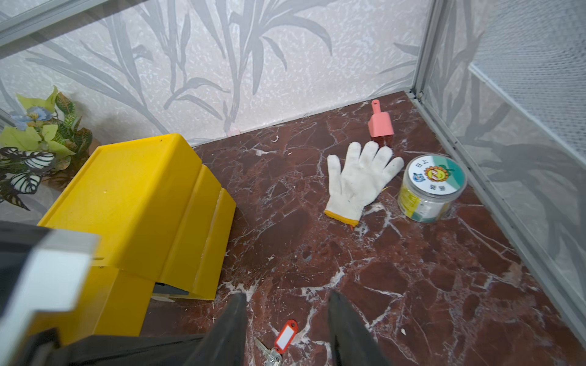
### Along the gripper's pointing direction, how far is the fingertip plane from the sunflower-lidded jar?
A: 36.8 centimeters B: 24.2 centimeters
B

### Along the gripper's pointing direction, how far is the fingertip plane from the white glove?
A: 54.7 centimeters B: 21.2 centimeters C: 87.8 centimeters D: 34.1 centimeters
D

### My fingers vs the white glove: how far apart, left to right?
A: left by 15.2 centimeters B: right by 15.2 centimeters
B

### how far is the sunflower-lidded jar off the gripper centerline, left or right?
A: right by 23.8 centimeters B: left by 23.8 centimeters
A

